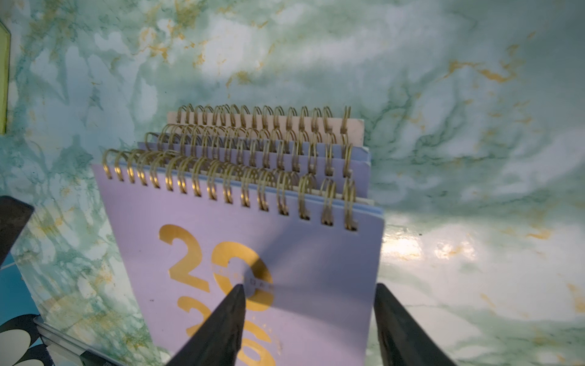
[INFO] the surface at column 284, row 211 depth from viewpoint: 79 millimeters
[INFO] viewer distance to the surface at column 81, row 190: 244 millimeters
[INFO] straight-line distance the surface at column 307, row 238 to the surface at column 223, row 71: 129 millimeters
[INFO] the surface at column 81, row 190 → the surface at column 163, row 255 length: 232 millimeters
